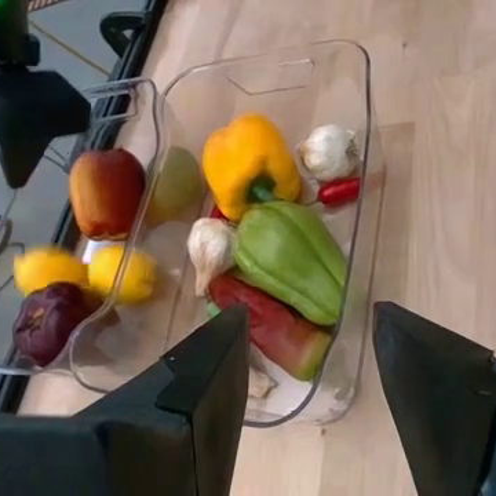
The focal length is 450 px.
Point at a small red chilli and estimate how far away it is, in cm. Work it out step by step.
Location: (339, 192)
Opposite edges: (318, 196), (359, 189)
Size in the image = sqrt((359 - 318)^2 + (196 - 189)^2) = 42 px
True size: about 3.4 cm
Depth = focal length * true size / size in the image = 450 * 3.4 / 42 = 36.4 cm
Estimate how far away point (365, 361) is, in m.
0.31
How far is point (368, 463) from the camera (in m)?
0.29
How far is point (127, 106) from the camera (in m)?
0.55
